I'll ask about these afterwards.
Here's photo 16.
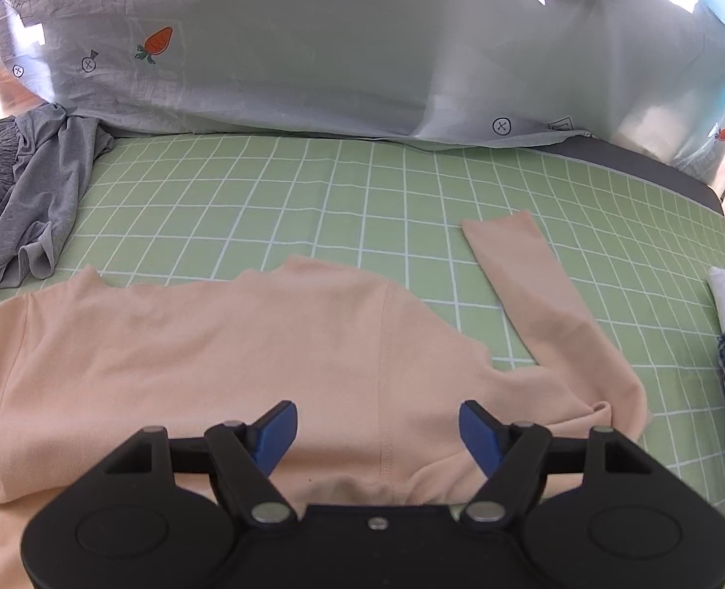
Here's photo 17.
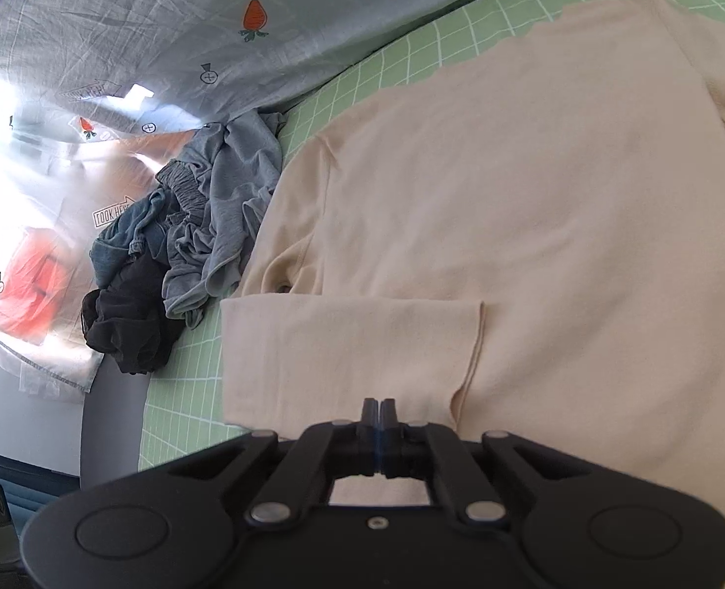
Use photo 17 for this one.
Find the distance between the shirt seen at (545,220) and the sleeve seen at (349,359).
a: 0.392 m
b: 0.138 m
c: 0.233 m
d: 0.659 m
b: 0.138 m
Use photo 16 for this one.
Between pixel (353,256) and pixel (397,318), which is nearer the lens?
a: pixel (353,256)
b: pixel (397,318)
b: pixel (397,318)
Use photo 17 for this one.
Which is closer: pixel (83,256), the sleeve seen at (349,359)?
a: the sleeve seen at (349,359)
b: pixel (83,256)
a: the sleeve seen at (349,359)
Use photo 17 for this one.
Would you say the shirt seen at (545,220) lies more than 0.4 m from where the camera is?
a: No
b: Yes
a: No
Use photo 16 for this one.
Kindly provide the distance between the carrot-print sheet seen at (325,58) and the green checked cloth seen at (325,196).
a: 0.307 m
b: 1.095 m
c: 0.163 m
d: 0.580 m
c: 0.163 m
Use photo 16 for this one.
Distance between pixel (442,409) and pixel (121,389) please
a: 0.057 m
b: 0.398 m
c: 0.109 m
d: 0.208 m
d: 0.208 m
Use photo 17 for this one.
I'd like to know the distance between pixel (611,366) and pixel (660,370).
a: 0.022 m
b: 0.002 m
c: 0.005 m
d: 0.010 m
a: 0.022 m
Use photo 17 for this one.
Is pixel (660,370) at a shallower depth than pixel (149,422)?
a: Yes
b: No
a: Yes
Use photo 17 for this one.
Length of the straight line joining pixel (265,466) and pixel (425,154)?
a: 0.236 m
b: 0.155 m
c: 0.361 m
a: 0.236 m
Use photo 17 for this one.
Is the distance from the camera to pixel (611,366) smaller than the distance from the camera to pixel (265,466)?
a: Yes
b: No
b: No
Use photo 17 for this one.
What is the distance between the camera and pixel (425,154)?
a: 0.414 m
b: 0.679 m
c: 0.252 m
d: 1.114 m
c: 0.252 m
